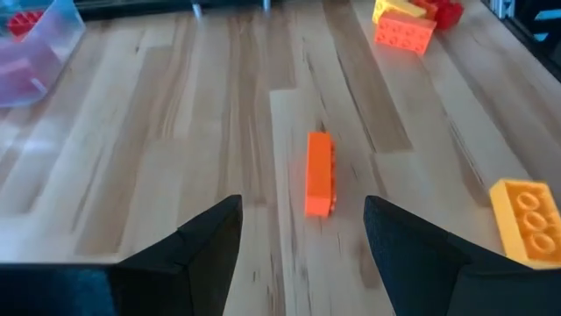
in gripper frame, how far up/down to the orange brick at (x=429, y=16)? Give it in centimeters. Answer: up: 10.6 cm
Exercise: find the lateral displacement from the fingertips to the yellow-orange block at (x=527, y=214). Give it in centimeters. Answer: right: 16.7 cm
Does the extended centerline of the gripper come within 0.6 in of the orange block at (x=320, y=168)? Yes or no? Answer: no
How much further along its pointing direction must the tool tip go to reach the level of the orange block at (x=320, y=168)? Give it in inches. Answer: 4.5 in
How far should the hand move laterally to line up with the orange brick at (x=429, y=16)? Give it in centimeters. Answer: right: 17.5 cm
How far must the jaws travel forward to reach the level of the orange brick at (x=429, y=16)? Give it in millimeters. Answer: 300 mm
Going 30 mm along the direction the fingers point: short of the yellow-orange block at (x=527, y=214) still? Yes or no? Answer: yes
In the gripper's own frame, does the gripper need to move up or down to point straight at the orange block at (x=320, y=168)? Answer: down
